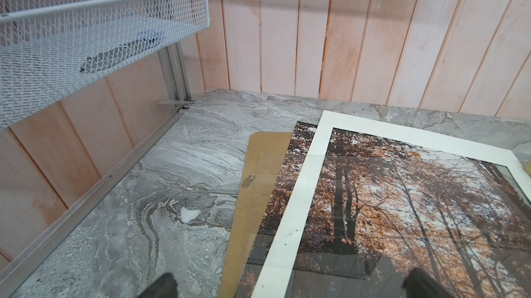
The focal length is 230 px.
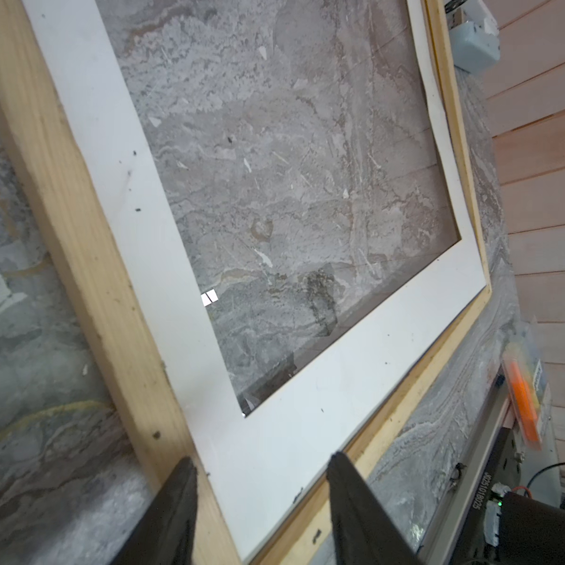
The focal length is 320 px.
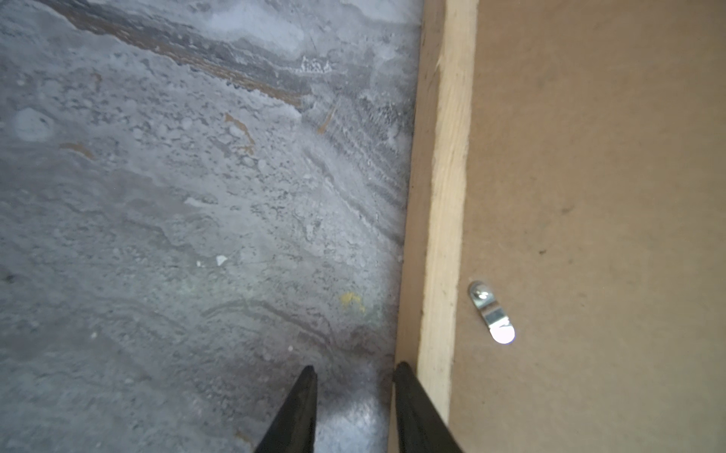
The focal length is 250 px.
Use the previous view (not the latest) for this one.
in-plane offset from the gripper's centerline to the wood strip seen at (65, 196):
left by 5.6 cm and up by 7.0 cm
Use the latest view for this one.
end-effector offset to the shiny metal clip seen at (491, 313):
right by 6.4 cm, up by 0.3 cm and forward by 2.8 cm
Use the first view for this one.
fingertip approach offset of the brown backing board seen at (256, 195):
16.0 cm
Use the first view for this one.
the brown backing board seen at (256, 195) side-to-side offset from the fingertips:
left by 3.7 cm
